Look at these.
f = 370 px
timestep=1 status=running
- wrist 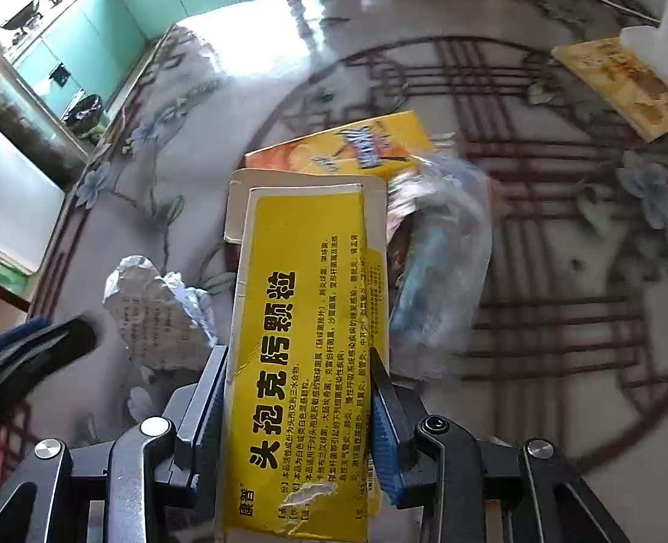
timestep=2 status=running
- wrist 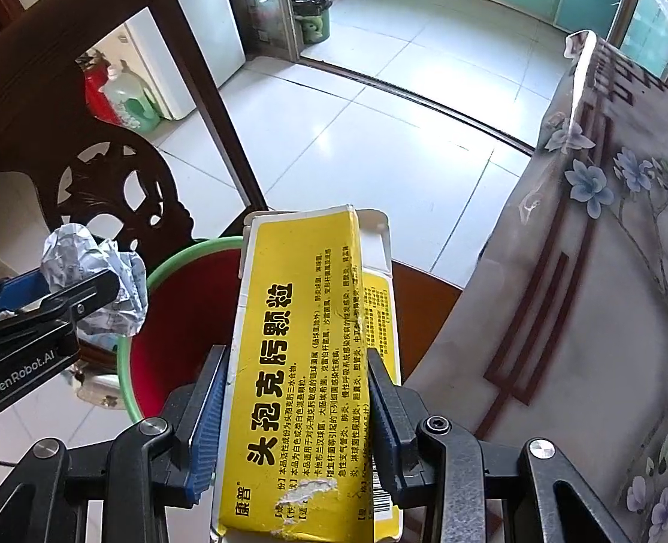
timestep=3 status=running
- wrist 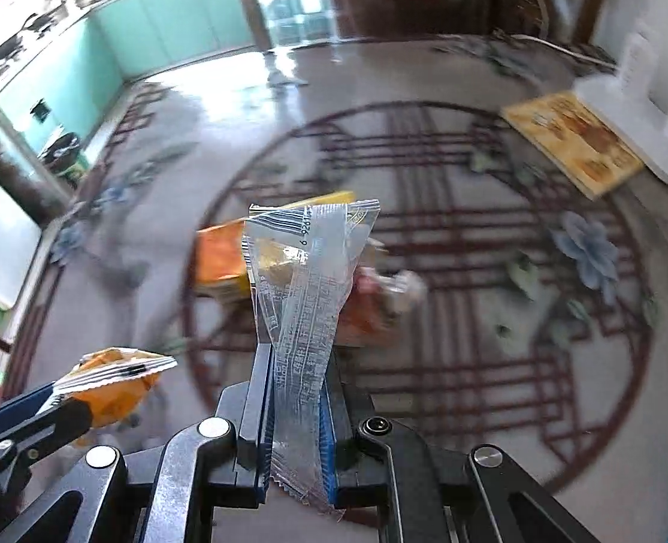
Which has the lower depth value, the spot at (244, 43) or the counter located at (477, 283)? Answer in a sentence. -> I'd say the counter located at (477, 283).
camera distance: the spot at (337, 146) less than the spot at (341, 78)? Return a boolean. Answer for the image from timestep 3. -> true
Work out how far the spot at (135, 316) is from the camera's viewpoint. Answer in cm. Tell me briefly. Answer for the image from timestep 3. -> About 30.3 cm.
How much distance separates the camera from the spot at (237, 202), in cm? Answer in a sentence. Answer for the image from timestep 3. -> That's 35.9 cm.
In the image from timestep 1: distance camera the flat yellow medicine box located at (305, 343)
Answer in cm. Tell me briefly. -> 10.1 cm from the camera.
